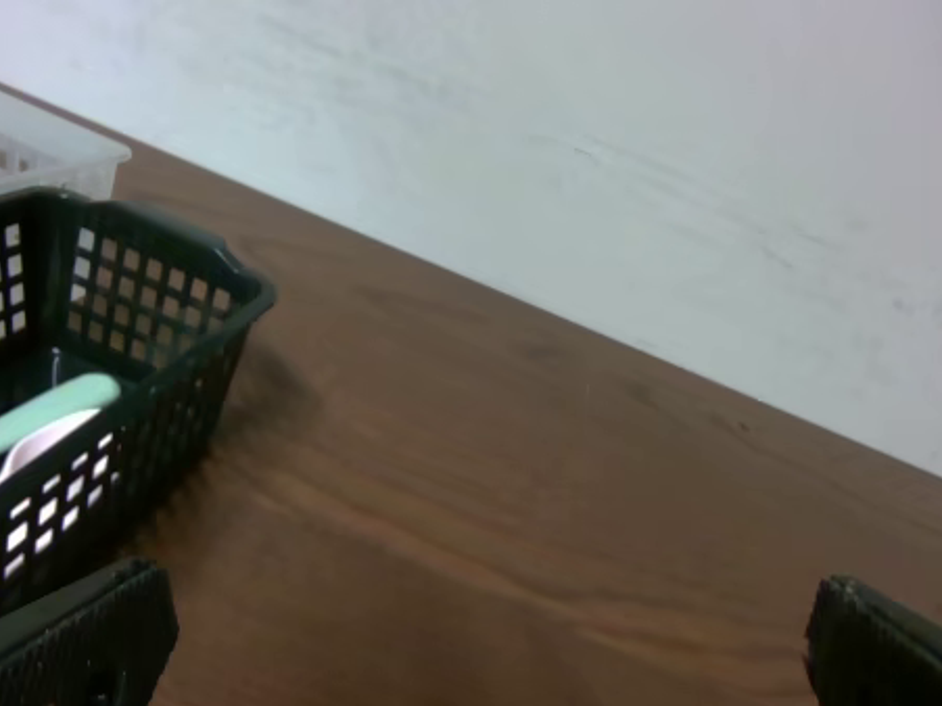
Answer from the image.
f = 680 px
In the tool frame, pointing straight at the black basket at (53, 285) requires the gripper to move down.
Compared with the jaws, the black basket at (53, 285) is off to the left.
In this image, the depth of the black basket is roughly 33.1 cm.
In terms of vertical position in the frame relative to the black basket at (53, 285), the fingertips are further down.
